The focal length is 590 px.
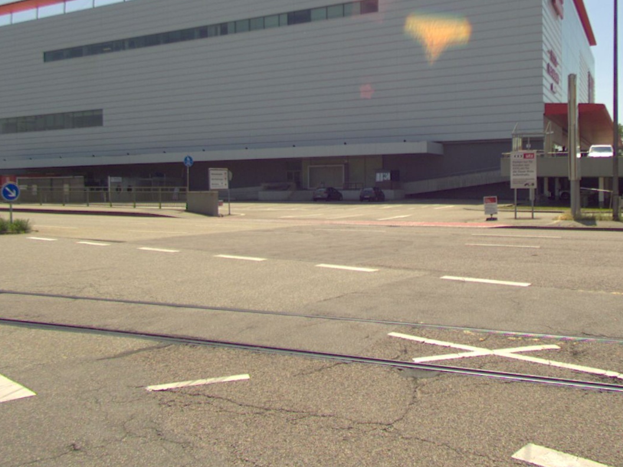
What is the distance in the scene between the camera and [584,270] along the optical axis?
9.38m

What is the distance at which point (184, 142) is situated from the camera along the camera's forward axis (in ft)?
261

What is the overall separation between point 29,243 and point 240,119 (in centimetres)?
5911

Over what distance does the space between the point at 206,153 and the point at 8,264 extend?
59863 millimetres

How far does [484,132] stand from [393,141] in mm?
10169

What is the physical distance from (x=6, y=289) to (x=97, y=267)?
7.02ft

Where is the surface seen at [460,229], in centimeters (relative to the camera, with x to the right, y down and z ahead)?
(523, -15, 2033)

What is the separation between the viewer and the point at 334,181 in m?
68.3

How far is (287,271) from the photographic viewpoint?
10273 millimetres

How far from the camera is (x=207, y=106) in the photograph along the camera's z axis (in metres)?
77.1

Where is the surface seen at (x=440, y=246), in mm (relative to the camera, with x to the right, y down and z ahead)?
(3048, 286, 13766)

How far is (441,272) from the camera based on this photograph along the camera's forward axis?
9579 mm

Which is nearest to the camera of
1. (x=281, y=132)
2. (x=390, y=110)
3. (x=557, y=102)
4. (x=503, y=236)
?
(x=503, y=236)

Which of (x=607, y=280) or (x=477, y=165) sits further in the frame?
(x=477, y=165)

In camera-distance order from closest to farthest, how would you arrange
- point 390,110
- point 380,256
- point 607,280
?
point 607,280, point 380,256, point 390,110

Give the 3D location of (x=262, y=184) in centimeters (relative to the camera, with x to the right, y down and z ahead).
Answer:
(-558, -557, 6839)

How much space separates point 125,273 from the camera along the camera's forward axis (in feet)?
35.7

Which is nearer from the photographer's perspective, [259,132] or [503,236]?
[503,236]

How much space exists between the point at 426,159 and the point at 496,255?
5312 cm

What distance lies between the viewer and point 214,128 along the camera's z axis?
76755 mm

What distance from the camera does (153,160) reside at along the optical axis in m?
75.7

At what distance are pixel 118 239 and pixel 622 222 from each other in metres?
16.9

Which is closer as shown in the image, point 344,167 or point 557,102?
point 557,102
